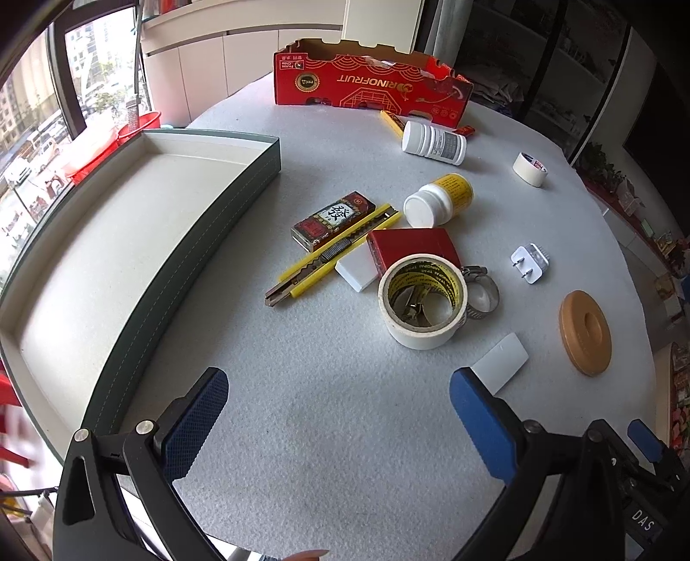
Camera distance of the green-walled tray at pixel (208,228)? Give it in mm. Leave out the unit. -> 156
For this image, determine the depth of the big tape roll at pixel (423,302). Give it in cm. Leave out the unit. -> 15.9
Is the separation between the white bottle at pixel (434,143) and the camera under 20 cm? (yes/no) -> No.
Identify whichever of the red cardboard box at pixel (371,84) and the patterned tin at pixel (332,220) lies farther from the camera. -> red cardboard box
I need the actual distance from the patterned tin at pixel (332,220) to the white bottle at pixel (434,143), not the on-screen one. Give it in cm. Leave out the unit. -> 16.3
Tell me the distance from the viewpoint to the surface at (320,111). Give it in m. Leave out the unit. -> 0.313
